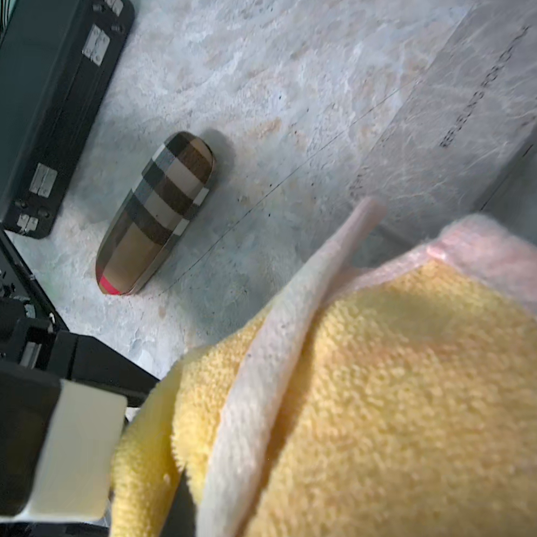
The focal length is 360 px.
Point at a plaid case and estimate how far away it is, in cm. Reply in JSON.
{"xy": [155, 216], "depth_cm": 32.2}
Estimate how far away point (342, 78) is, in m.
0.29
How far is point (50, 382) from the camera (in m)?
0.10
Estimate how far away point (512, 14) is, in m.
0.20
